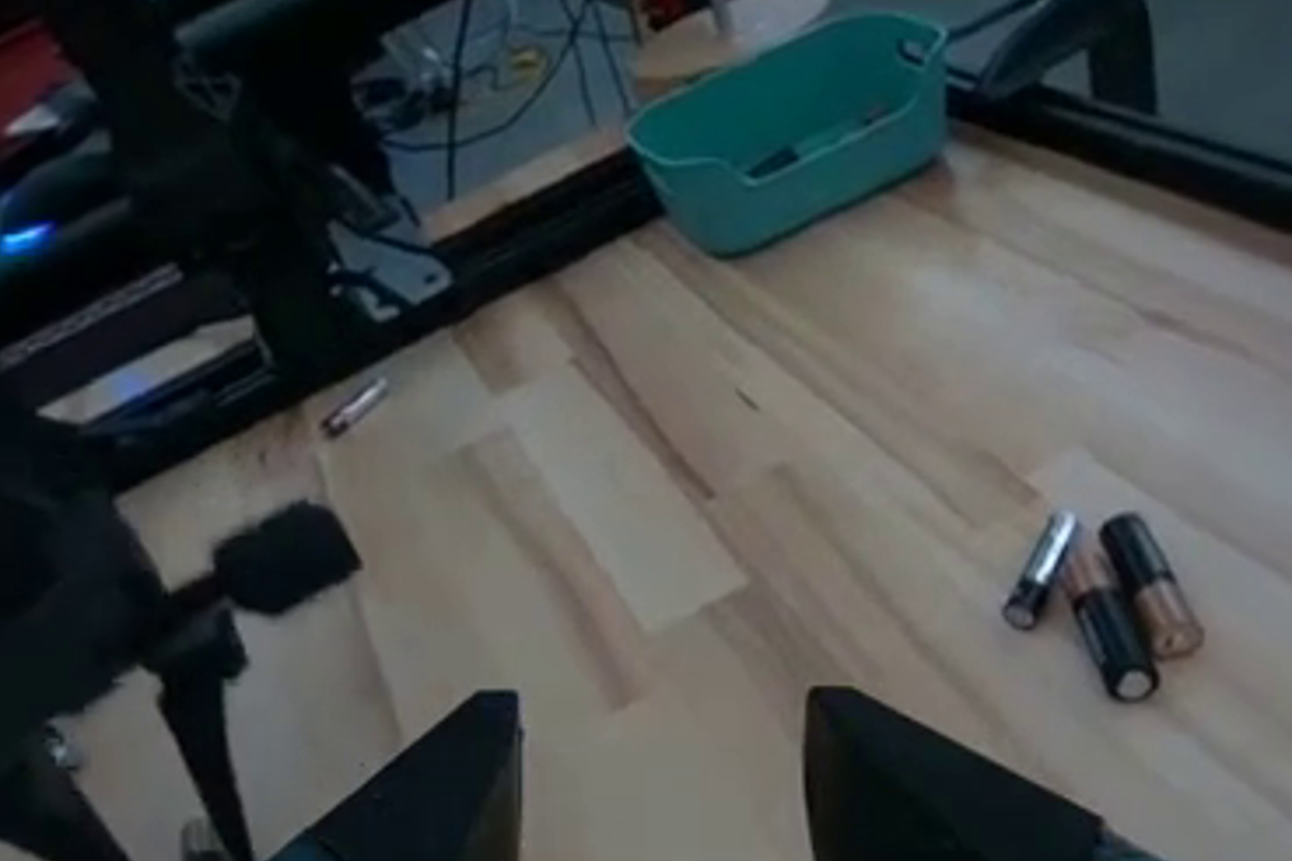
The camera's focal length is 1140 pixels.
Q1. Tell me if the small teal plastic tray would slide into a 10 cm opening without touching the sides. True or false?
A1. False

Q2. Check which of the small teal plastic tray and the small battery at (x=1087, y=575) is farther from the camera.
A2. The small teal plastic tray

